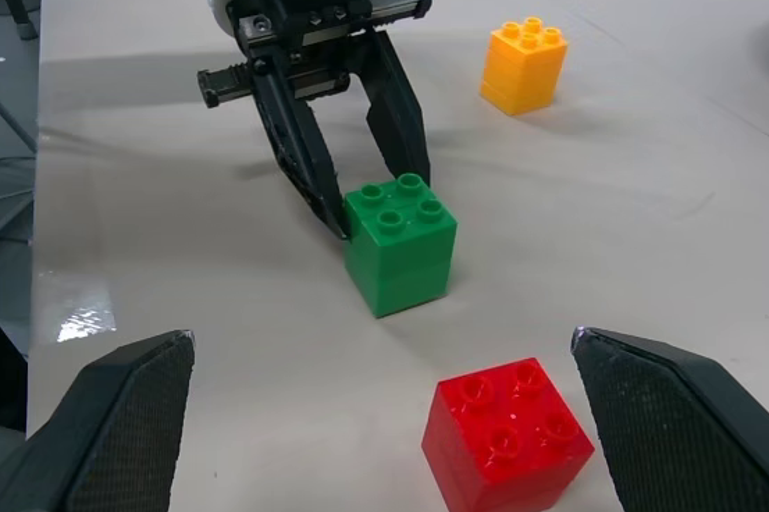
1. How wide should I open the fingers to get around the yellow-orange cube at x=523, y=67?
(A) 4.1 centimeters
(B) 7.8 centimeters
(A) 4.1 centimeters
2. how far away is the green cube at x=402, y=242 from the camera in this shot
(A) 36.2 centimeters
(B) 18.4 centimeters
(B) 18.4 centimeters
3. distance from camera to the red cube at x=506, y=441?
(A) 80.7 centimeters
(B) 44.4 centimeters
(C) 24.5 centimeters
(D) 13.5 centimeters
(D) 13.5 centimeters
